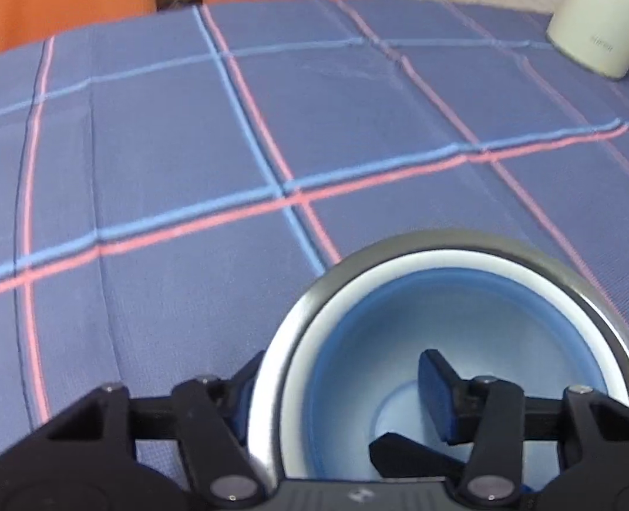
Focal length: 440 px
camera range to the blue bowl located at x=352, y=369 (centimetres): 13.5
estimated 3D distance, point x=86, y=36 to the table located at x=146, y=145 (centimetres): 19.3
